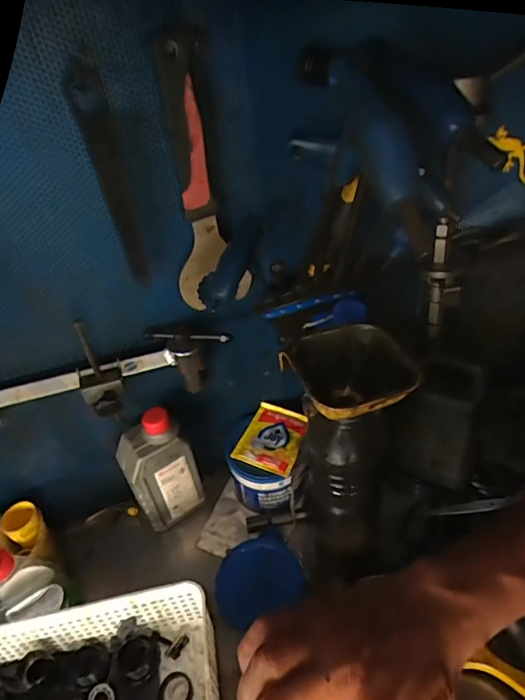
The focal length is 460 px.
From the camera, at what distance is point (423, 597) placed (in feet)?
0.96

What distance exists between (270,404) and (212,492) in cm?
15.2

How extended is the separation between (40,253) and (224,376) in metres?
0.26

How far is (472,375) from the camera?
53.3cm

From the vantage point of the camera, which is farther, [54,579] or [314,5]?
[54,579]

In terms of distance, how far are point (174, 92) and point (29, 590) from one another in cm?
52.9

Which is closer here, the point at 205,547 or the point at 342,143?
the point at 342,143

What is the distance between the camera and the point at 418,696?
245 millimetres

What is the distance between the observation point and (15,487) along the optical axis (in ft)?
1.90

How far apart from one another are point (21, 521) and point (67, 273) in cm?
31.0

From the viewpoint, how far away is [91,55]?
0.36 m

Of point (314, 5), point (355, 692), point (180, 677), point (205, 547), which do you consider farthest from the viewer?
point (205, 547)

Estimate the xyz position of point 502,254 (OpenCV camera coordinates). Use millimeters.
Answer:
(281, -112, 543)

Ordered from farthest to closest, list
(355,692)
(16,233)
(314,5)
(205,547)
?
(205,547) → (16,233) → (314,5) → (355,692)

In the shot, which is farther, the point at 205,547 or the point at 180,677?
the point at 205,547

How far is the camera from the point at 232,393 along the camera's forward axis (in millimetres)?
619

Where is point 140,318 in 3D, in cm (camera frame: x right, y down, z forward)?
(-13.0, -3.4, 49.6)

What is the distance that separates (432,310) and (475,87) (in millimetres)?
244

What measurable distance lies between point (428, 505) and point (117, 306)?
46.6cm

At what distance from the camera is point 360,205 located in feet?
1.38

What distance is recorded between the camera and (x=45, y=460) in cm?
58.3

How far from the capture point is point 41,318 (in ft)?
1.60

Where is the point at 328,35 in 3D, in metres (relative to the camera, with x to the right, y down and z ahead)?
(0.043, -0.205, 0.302)
